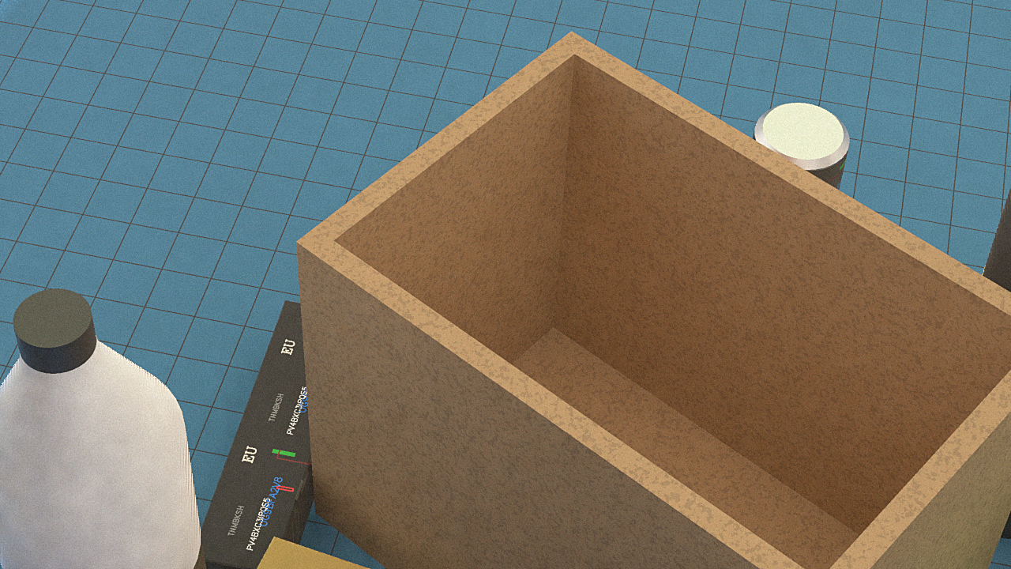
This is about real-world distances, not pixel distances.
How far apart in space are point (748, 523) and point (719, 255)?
16.0cm

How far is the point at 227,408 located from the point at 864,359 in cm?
36.6

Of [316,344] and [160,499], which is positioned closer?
[160,499]

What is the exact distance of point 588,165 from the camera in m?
1.06

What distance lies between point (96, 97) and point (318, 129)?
0.15 metres

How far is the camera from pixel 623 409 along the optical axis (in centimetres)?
113.3

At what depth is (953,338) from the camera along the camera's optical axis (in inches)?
36.90

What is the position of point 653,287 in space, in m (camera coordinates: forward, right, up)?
(1.079, 0.081, -0.002)

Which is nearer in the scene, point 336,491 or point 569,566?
point 569,566

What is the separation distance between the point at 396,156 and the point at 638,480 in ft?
1.57

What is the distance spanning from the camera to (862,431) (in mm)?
1027

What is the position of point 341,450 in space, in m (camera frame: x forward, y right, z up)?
(1.014, -0.084, -0.085)

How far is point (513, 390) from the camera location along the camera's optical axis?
86.5 cm

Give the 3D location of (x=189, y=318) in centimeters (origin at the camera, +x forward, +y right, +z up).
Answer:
(117.2, -18.7, -2.0)

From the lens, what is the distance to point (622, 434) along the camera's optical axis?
1.12 metres

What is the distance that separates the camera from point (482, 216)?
102.5cm

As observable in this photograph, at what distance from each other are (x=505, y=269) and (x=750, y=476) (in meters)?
0.18

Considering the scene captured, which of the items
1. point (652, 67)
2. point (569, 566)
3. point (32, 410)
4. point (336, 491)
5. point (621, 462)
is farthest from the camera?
point (652, 67)

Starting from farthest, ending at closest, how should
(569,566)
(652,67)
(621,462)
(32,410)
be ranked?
(652,67)
(569,566)
(621,462)
(32,410)

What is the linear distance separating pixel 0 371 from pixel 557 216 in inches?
13.19

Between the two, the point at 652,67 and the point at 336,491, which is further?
the point at 652,67

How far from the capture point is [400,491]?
0.99 metres

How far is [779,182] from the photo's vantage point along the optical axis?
958mm
